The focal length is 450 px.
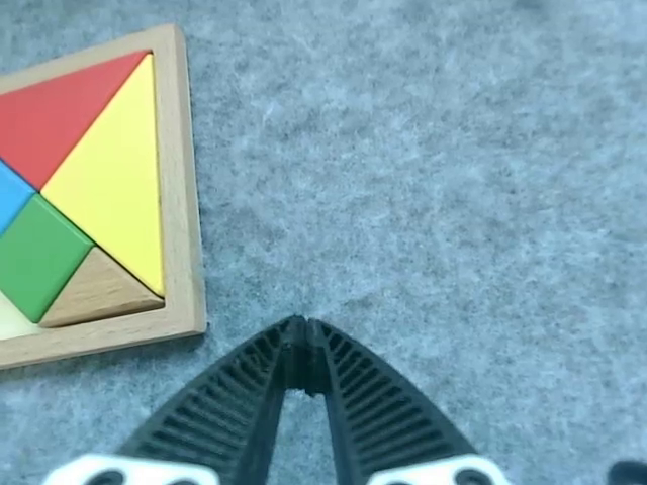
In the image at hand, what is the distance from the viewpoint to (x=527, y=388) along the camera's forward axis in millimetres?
130

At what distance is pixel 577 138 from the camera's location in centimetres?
14.2

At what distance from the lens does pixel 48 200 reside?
0.169 meters

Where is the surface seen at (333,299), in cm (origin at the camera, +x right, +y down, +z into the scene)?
(-0.1, 1.8, 14.7)

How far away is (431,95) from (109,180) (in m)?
0.118

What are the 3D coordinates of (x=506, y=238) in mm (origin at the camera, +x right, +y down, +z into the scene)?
(53, -1, 140)

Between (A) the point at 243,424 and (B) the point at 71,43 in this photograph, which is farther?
(B) the point at 71,43

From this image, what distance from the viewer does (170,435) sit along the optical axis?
0.267 ft

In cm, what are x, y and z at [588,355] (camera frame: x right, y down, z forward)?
(7.1, 3.2, 12.9)

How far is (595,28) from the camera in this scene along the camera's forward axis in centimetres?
14.8

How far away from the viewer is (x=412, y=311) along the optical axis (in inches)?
5.56

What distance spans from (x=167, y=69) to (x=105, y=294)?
8.6cm

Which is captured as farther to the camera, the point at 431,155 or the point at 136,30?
the point at 136,30

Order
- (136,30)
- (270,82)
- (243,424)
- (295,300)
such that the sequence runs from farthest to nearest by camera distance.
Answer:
(136,30), (270,82), (295,300), (243,424)

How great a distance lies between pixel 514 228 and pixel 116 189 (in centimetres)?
13.6

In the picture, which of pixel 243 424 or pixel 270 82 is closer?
pixel 243 424

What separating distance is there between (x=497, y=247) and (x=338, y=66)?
0.281ft

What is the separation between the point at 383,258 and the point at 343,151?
0.133ft

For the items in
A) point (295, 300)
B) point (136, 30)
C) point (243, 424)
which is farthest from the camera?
point (136, 30)

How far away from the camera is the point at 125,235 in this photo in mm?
159

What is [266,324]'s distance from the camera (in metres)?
0.149

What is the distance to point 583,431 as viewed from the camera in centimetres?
12.5

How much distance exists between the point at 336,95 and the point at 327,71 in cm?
1.1
